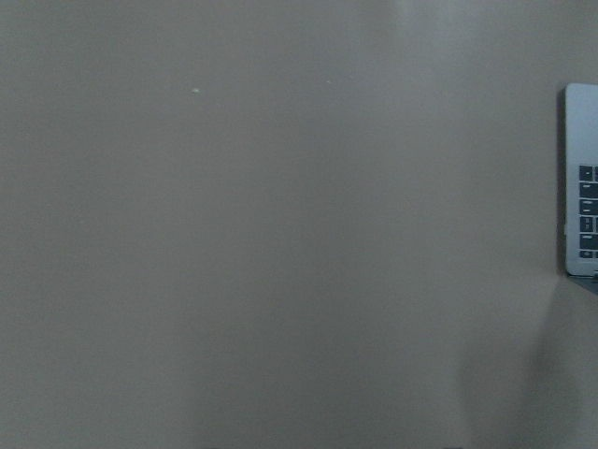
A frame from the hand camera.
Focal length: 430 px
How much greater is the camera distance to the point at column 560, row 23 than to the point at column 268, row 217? ~6.6 centimeters
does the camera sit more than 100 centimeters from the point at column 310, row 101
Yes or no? No
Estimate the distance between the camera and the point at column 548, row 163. ~47.9 centimeters
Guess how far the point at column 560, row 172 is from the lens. ~47.9 centimeters
